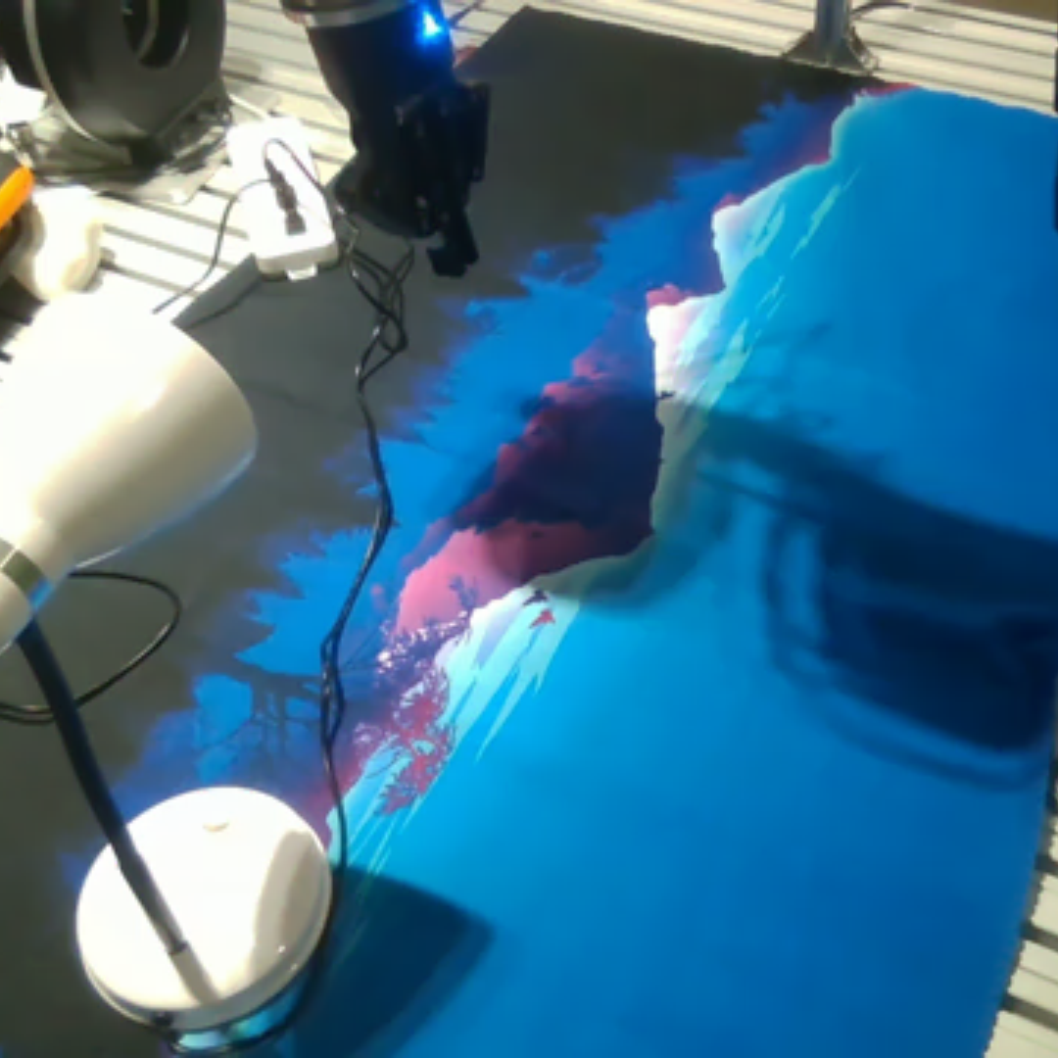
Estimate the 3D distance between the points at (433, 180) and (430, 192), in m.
0.007
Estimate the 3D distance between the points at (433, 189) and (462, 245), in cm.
6.2
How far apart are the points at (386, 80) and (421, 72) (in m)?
0.02
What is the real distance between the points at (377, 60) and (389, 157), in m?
0.06
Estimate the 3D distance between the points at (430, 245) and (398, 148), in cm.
7.1
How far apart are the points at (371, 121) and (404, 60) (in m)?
0.04
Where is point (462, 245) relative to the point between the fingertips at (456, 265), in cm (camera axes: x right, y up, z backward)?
0.4, 1.2, 0.5
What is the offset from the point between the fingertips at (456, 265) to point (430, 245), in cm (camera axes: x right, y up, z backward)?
-1.2, 0.6, 3.2
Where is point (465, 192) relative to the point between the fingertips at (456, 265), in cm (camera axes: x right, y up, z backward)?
0.9, 3.9, 2.9
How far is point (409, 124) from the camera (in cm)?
75.9
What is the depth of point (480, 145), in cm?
81.8
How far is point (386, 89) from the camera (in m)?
0.72
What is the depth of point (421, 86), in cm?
72.9
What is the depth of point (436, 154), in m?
0.79
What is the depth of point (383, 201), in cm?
75.3
